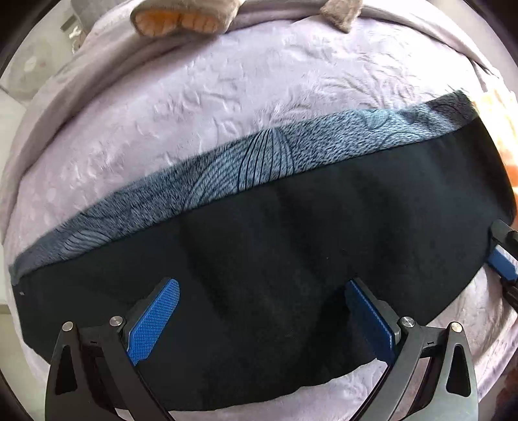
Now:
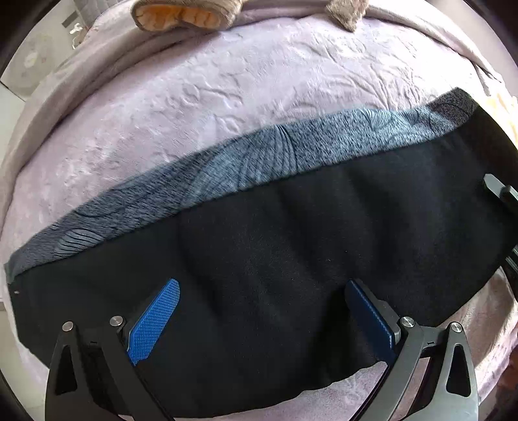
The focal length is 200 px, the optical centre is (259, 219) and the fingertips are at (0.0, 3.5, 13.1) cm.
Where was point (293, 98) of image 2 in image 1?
[289, 100]
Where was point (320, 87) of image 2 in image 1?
[316, 89]
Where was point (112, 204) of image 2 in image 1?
[118, 206]
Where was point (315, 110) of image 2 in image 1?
[311, 112]
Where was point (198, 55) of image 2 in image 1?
[197, 60]
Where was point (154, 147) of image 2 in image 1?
[157, 150]
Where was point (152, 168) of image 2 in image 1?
[156, 171]
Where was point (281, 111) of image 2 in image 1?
[277, 114]
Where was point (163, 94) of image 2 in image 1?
[164, 99]
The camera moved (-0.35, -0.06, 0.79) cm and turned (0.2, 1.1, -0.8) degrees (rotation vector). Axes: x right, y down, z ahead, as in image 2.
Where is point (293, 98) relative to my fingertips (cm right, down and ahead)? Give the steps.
Match in image 1: (289, 100)
Lens distortion: too large to triangulate
Estimated depth: about 13.8 cm
Right of the camera: about 2.8 cm
Down from the camera: about -9.8 cm
From the fingertips = (right, down, depth) - fingertips = (2.8, -9.8, 13.8) - (0.0, 3.5, 13.1) = (2.8, -13.3, 0.7) cm
Between the fingers? no
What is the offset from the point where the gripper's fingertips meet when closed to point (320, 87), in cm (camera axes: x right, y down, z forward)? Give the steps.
Match in image 1: (316, 89)
Lens distortion: too large to triangulate
Estimated depth: about 13.6 cm
Right of the camera: about 5.2 cm
Down from the camera: about -11.2 cm
From the fingertips = (right, down, depth) - fingertips = (5.2, -11.2, 13.6) - (0.0, 3.5, 13.1) = (5.2, -14.7, 0.5) cm
Between the fingers? no
